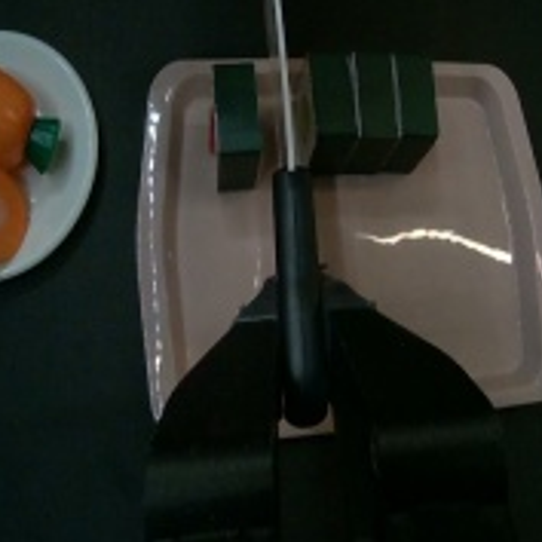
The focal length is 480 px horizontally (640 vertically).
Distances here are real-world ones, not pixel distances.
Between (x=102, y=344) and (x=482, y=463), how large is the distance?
182 mm

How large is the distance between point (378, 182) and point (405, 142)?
1.31 inches

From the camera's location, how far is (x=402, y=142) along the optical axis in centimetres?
21.4

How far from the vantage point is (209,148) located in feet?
0.78

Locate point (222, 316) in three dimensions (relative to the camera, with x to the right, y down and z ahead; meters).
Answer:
(-0.022, 0.016, 0.226)

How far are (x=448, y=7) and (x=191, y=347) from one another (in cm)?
20.5

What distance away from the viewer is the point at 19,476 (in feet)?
0.68

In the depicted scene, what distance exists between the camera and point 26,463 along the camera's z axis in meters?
0.21

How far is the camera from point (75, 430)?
0.21 meters

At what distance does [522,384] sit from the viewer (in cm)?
23.5

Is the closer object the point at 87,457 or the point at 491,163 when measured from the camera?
the point at 87,457

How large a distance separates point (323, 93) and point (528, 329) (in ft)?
0.46

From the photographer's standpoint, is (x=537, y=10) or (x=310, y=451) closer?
(x=310, y=451)

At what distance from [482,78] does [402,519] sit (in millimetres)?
234

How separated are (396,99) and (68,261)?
159 millimetres

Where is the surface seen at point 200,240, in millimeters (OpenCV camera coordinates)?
(-33, -11, 230)

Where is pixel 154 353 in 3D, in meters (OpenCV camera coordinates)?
(-0.050, 0.026, 0.211)

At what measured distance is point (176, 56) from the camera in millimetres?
244

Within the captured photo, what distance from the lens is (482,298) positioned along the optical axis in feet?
0.80

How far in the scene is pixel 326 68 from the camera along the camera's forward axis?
0.688ft
